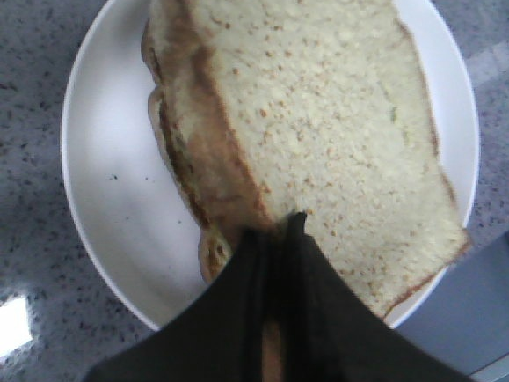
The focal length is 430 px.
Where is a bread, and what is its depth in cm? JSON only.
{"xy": [290, 103], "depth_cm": 13.7}
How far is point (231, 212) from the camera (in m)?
0.123
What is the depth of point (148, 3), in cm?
16.1
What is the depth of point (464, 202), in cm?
21.3
